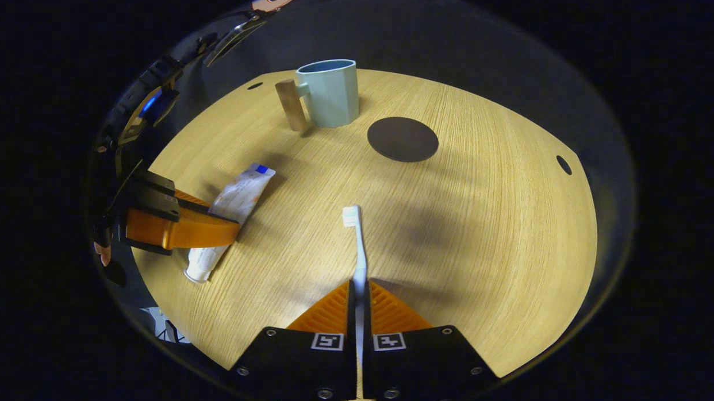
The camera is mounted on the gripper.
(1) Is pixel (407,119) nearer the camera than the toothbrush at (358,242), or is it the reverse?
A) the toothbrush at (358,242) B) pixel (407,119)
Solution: A
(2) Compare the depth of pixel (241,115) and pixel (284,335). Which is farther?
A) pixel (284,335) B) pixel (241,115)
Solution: B
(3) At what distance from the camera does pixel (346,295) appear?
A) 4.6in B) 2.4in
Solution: A
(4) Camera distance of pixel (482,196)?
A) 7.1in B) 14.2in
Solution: A
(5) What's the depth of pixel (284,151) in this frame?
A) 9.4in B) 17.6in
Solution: A
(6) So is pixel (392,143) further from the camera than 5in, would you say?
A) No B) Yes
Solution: B
